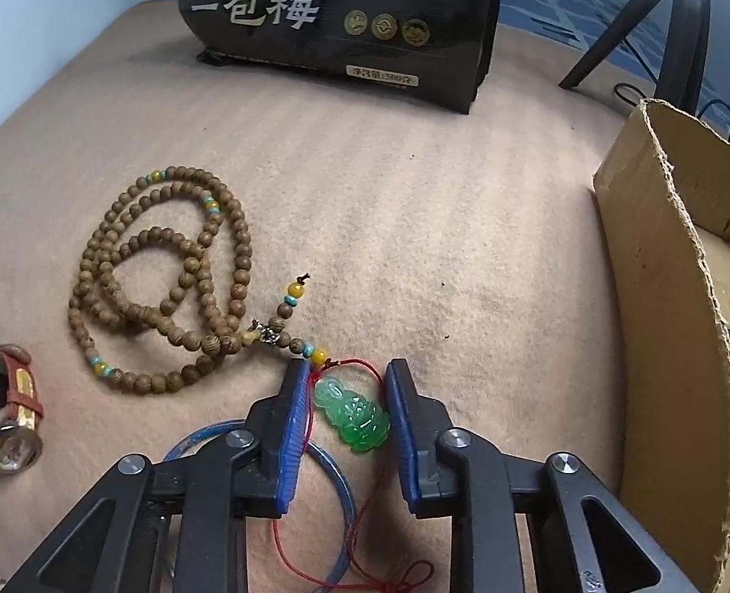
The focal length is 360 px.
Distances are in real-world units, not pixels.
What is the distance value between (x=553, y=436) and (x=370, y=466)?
2.56 inches

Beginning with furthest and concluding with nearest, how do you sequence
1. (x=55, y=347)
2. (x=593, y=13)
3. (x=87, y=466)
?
1. (x=593, y=13)
2. (x=55, y=347)
3. (x=87, y=466)

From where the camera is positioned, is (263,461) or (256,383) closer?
(263,461)

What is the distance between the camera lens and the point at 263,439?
0.261ft

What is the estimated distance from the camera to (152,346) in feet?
0.402

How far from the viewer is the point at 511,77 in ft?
0.747

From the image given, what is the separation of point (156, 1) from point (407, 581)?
0.644 meters

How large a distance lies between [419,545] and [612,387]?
0.094 meters

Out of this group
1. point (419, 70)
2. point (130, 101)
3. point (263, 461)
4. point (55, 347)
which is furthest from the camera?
point (130, 101)

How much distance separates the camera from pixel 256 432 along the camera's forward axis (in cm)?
8.3

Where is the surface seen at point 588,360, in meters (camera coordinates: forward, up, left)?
(0.123, -0.026, -0.089)

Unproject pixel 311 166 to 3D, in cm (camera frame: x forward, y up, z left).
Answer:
(16.8, 6.4, 2.6)

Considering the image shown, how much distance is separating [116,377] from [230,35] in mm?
243

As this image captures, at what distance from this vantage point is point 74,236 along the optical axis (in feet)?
0.482

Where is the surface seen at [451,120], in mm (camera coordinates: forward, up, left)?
(192, 103, -52)

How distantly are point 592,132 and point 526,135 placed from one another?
6.7cm

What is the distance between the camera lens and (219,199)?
0.507 ft

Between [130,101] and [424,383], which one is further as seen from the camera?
[130,101]

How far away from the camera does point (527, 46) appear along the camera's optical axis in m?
0.265

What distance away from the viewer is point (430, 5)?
14.8 cm

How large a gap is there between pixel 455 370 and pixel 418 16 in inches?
7.21

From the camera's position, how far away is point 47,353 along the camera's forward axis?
0.117 meters

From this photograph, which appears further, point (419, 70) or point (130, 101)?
point (130, 101)
